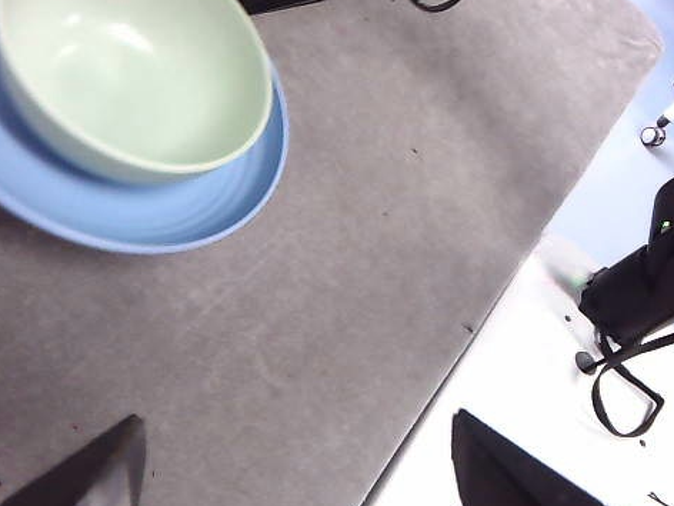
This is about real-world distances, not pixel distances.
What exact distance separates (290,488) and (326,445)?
1.38 inches

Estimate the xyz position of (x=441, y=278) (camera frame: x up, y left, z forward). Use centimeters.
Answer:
(-1.9, -7.9, 49.6)

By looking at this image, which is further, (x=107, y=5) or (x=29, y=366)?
(x=107, y=5)

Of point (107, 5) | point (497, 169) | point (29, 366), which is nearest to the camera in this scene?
point (29, 366)

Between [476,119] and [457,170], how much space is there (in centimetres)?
7.6

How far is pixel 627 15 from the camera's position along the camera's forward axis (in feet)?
2.85

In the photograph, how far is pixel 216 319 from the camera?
39.4 centimetres

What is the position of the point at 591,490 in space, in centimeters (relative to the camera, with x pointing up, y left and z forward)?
(-16.5, -17.6, 45.7)

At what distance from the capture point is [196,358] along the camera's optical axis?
1.232 ft

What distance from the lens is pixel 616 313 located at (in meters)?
0.52

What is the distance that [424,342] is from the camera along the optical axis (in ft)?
1.50

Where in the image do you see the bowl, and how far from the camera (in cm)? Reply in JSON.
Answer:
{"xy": [126, 53], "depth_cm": 44.0}

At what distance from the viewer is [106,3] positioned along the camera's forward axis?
0.41 metres

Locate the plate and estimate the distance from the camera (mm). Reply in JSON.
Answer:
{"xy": [176, 203], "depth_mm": 409}

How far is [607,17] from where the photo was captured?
2.756 feet

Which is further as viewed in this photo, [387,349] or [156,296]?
[387,349]

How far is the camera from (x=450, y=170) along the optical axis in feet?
1.85

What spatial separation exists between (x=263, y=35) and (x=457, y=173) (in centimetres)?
20.0

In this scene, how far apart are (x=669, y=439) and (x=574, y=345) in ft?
0.33
